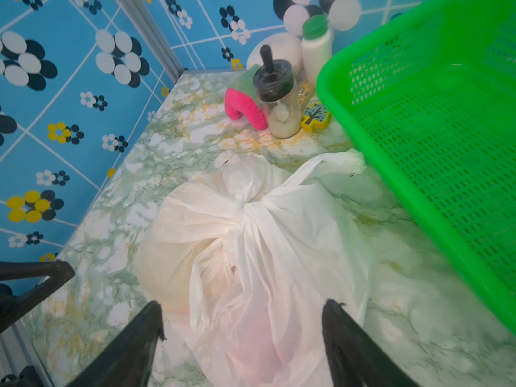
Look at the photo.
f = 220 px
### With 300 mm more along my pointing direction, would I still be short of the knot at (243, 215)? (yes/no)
No.

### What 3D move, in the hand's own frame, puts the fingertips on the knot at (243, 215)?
9 mm to the right, then 47 mm down, then 145 mm forward.

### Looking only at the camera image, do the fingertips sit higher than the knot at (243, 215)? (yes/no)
No.

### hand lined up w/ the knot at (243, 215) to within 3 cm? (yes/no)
No.

